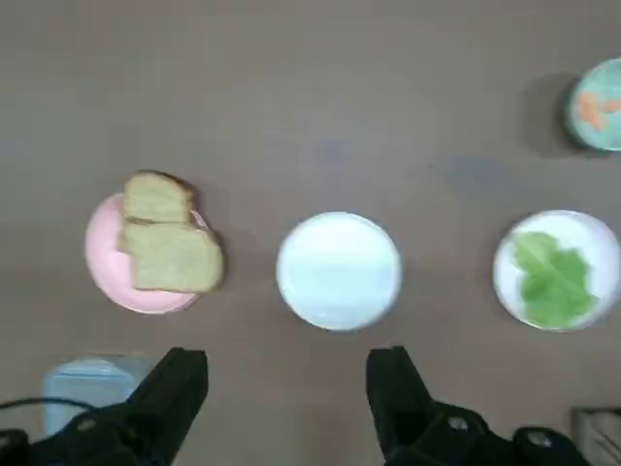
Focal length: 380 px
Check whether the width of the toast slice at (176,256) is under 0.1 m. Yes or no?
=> No.
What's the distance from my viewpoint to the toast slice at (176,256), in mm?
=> Approximately 564 mm.
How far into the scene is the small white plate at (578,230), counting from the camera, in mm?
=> Approximately 568 mm.
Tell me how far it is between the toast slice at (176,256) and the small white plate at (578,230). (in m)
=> Approximately 0.613 m.
